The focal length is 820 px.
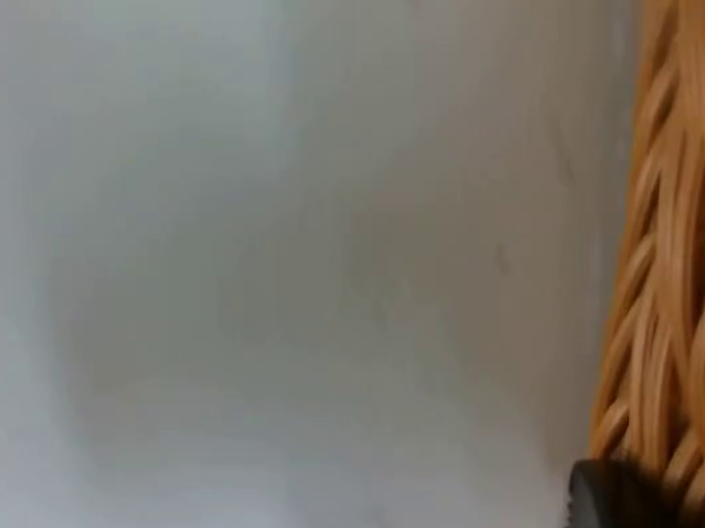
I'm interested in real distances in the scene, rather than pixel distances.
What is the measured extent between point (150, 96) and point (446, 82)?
4.6 centimetres

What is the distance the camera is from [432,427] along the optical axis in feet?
0.480

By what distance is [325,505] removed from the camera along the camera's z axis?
0.143 metres

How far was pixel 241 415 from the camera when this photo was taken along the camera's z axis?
13.5 centimetres

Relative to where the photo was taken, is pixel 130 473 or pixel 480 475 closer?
pixel 130 473

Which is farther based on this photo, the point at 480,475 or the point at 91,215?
the point at 480,475

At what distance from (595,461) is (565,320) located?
2.6 cm

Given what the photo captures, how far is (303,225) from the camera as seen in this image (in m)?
0.131

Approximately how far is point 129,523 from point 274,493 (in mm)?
24

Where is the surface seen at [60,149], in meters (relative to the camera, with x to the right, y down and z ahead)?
(-0.042, -0.016, 0.118)

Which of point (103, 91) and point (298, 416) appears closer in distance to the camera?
point (103, 91)

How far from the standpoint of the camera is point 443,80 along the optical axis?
0.435 feet

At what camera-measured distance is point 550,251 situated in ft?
0.476

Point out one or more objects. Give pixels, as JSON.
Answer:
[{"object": "weave", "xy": [690, 264]}]

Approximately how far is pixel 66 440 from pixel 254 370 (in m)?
0.031

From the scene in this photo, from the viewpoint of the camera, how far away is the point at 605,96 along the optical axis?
5.58 inches

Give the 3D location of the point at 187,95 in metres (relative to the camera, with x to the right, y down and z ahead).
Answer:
(-0.024, -0.024, 0.120)

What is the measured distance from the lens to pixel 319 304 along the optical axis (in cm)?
13.5
